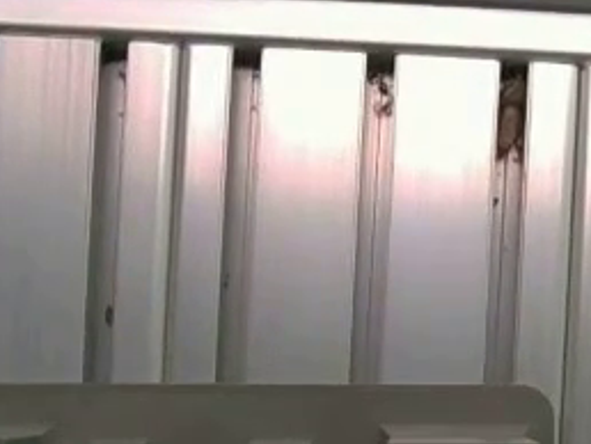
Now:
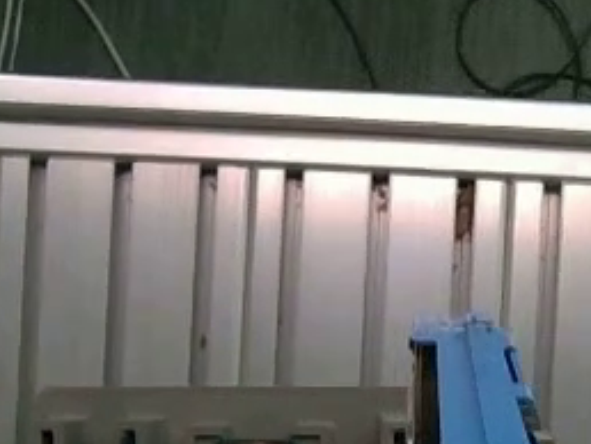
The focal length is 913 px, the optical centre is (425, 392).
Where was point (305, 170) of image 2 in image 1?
[265, 48]
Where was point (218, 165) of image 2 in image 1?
[129, 41]
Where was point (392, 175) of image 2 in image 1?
[400, 56]
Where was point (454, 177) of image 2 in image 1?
[496, 59]
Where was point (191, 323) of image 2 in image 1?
[87, 287]
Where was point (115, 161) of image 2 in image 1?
out of view
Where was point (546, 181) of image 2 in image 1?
out of view
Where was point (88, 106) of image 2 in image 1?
out of view
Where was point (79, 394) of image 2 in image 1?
out of view
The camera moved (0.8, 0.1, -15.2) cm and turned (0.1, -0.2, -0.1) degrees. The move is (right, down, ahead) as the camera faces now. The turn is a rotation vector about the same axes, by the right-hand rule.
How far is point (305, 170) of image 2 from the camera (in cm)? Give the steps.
In image 1: (265, 48)
Lens distortion: small
Corrected for the turn = (265, 48) rotated by (-0.1, 0.2, 0.1) degrees = (269, 50)
Shift in y = 50 - 170 = -120 px
Pixels from centre = 50 - 392 = -342 px
Depth = (focal length * move down - pixels from centre * move ahead) / shift = (913 * 0.1 - (-342) * (-15.2)) / (-120) = (91.3 - 5198.4) / (-120) = -5107.1 / (-120) = 42.6 cm
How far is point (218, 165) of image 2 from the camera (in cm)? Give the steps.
In image 1: (129, 41)
Lens distortion: small
Corrected for the turn = (129, 41) rotated by (-0.1, 0.2, 0.1) degrees = (133, 43)
Shift in y = 43 - 165 = -122 px
Pixels from centre = 43 - 392 = -349 px
Depth = (focal length * move down - pixels from centre * move ahead) / shift = (913 * 0.1 - (-349) * (-15.2)) / (-122) = (91.3 - 5304.8) / (-122) = -5213.5 / (-122) = 42.7 cm
